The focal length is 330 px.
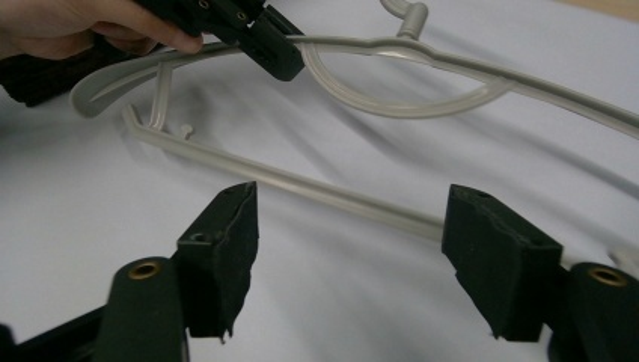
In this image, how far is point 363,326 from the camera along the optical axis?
15.8cm

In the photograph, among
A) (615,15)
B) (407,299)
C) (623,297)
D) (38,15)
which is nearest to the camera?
(623,297)

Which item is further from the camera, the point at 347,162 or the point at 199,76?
the point at 199,76

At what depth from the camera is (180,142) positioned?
0.242 meters

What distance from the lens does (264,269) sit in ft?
0.597

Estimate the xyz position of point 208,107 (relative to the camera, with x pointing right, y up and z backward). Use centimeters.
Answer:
(-9.1, 6.0, -27.2)

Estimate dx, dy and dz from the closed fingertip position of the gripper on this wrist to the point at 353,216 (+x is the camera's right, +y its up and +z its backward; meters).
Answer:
(0.012, -0.015, -0.082)

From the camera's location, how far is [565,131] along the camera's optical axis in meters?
0.212

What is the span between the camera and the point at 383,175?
0.688ft

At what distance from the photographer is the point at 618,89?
0.228m

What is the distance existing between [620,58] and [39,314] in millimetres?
425

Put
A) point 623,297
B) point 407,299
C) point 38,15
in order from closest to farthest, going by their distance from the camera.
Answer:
point 623,297 < point 407,299 < point 38,15

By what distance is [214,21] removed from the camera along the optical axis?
0.599ft

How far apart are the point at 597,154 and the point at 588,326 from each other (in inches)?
7.65

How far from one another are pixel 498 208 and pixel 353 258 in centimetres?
10.4

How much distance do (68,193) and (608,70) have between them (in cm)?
40.5

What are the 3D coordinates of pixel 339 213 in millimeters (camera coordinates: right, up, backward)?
(13, -20, -197)

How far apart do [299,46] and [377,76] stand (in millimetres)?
88

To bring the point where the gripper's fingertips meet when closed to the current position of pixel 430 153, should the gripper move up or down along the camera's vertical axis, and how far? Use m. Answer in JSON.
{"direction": "up", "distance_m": 0.025}

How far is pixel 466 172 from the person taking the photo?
0.666 ft

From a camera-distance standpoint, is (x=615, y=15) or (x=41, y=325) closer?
(x=41, y=325)

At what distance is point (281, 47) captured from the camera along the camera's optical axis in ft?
0.652

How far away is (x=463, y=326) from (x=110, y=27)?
25.9 cm

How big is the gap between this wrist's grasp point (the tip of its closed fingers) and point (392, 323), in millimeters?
81

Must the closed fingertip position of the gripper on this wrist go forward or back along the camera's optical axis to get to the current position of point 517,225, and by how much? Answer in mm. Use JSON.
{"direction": "back", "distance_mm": 36}

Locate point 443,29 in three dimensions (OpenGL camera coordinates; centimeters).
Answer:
(11.4, 13.8, -29.8)
